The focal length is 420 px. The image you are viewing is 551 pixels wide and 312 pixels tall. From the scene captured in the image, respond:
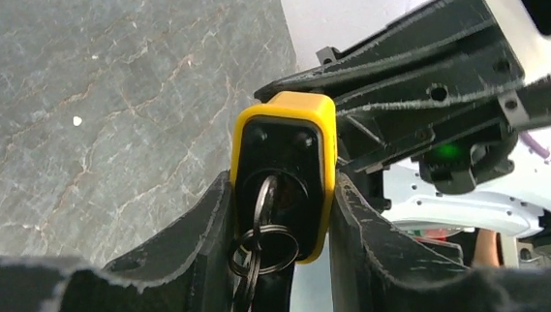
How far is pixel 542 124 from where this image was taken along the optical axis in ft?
0.711

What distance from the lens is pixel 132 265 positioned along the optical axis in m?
0.072

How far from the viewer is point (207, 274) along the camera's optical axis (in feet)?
0.285

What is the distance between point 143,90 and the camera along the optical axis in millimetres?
373

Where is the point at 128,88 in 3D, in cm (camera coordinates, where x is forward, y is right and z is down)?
(35.5, -12.4, -5.7)

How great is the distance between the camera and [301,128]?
0.400 ft

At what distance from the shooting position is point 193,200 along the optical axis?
16.55 inches

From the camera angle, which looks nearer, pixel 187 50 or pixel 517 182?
pixel 517 182

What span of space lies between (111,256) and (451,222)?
36.2 centimetres

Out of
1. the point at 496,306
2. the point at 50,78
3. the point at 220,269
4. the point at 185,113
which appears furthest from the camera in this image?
the point at 185,113

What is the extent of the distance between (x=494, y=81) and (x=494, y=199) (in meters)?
0.315

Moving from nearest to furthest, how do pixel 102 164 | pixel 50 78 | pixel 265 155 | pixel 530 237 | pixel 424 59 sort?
pixel 265 155
pixel 424 59
pixel 50 78
pixel 102 164
pixel 530 237

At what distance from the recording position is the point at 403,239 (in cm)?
8.7

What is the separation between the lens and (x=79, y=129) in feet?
1.012

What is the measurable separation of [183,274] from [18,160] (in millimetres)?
247

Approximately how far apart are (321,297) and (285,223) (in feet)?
1.920

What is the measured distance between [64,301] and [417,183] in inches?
18.47

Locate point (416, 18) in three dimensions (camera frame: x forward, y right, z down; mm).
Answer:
(197, 68, -66)

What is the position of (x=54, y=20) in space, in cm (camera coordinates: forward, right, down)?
(29.7, -15.7, -9.6)

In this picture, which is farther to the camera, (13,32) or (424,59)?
(13,32)

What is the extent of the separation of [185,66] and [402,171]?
0.873ft

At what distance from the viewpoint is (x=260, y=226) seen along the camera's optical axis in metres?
0.124

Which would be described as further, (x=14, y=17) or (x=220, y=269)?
(x=14, y=17)
